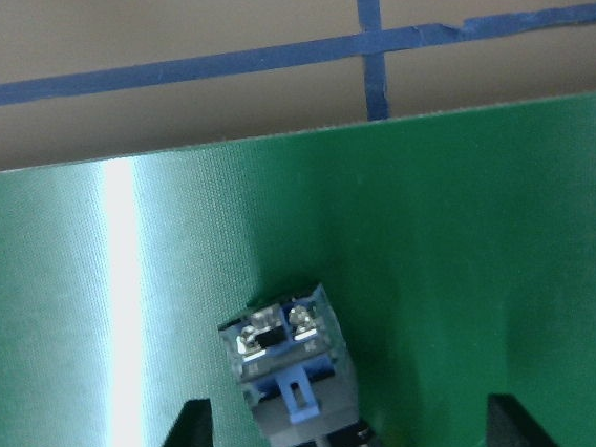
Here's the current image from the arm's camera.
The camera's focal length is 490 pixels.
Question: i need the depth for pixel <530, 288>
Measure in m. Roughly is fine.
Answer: 0.16

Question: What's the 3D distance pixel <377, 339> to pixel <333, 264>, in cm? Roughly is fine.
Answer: 3

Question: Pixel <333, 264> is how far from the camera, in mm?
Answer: 166

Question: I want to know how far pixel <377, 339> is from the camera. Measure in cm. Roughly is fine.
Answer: 17

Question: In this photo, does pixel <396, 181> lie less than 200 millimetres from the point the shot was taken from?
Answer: yes

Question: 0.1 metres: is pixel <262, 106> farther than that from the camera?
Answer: yes

